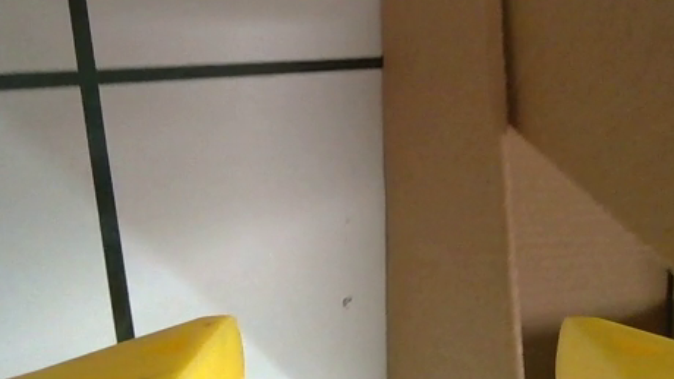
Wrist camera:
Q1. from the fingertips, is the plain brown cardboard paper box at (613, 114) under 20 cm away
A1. yes

